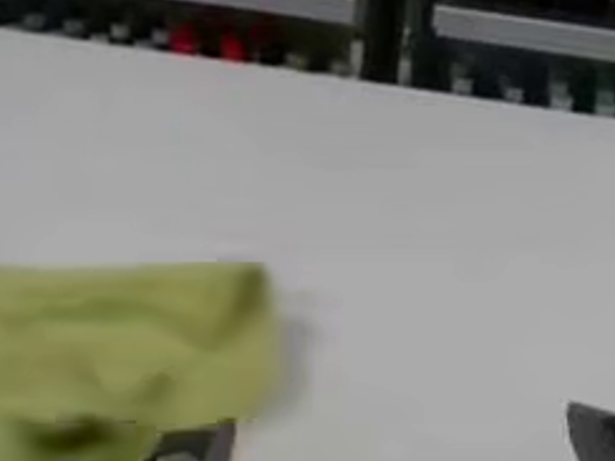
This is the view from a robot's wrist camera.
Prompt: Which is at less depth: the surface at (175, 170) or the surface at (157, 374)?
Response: It's the surface at (157, 374).

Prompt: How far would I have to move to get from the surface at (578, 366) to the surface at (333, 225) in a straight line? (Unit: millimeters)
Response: Best guess: 159mm.

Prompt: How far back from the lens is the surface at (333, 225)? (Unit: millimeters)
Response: Roughly 470mm.

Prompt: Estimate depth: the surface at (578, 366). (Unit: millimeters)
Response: Somewhere near 376mm.

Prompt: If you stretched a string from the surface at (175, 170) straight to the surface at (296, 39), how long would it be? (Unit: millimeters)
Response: Just about 882mm.

